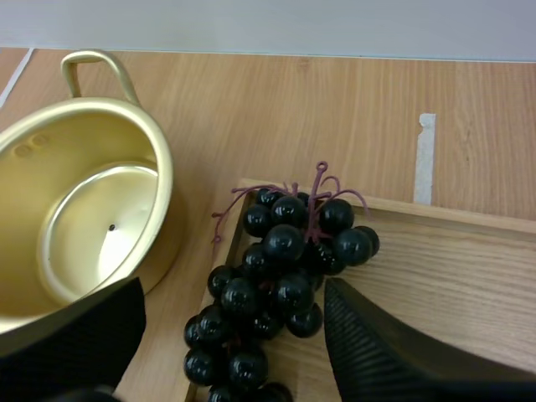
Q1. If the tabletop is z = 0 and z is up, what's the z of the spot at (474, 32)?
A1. ~2.8 centimeters

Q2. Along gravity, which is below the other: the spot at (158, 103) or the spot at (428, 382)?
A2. the spot at (158, 103)

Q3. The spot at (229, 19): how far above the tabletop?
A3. ~3.5 centimeters

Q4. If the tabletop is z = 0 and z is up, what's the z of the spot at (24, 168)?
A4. ~4.9 centimeters

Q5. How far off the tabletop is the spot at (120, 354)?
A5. ~13.0 centimeters

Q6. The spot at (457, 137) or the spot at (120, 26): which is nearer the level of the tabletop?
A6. the spot at (457, 137)

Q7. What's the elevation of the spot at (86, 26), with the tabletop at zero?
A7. ~3.2 centimeters

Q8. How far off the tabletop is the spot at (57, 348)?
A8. ~16.1 centimeters

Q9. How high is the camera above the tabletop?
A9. ~22.9 centimeters

